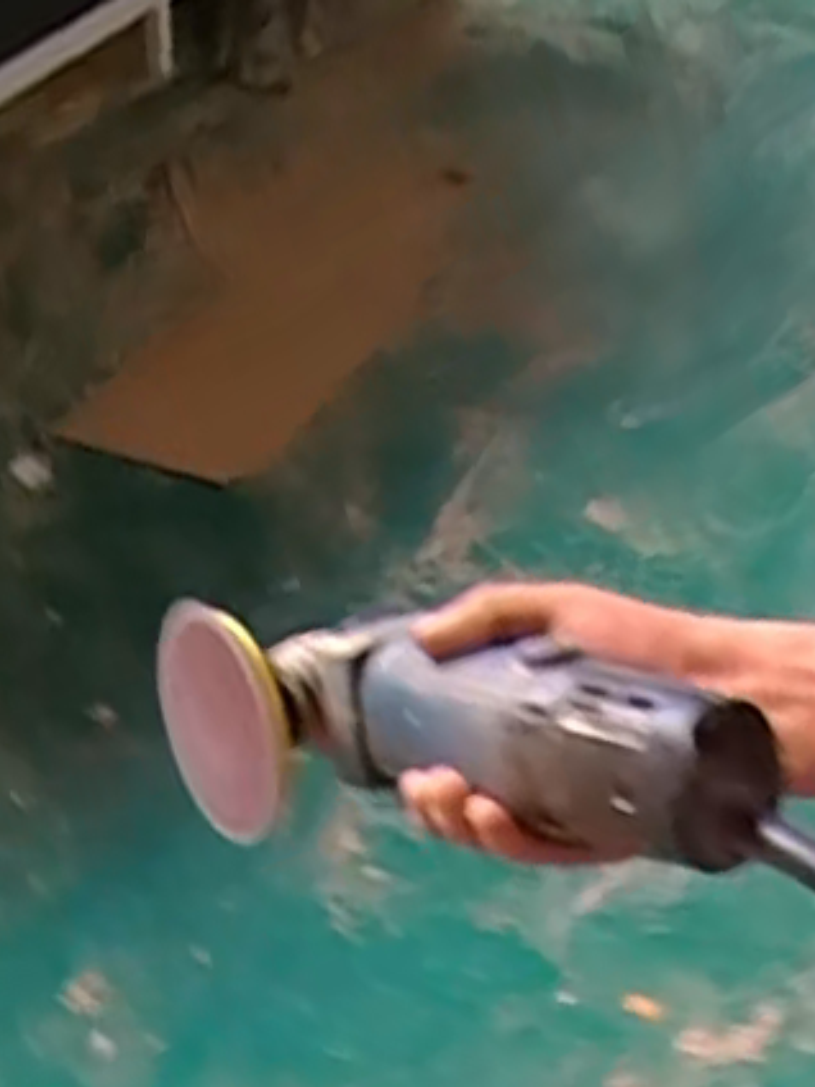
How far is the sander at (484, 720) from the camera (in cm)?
56.7
